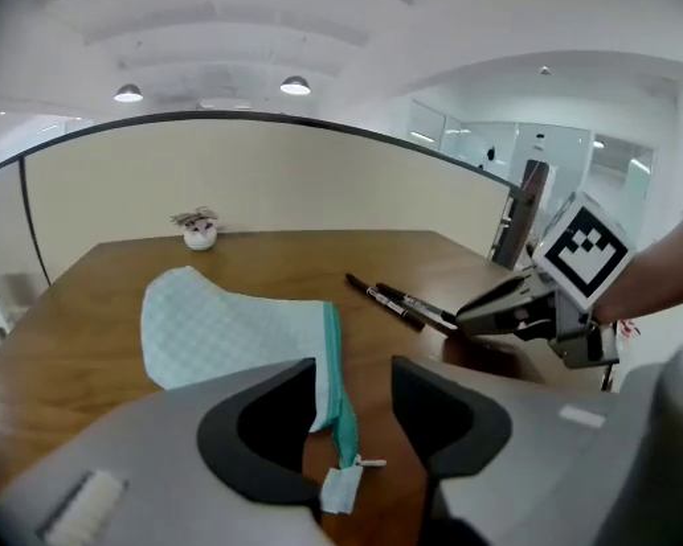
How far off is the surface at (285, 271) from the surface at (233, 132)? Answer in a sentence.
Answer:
The distance separating the surface at (233, 132) and the surface at (285, 271) is roughly 12.6 in.
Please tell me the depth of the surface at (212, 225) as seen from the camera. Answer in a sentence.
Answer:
The depth of the surface at (212, 225) is 13.8 in.
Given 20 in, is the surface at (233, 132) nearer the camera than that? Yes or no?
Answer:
yes
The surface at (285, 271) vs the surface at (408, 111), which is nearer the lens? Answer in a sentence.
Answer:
In the comparison between the surface at (285, 271) and the surface at (408, 111), the closer to the camera is the surface at (285, 271).
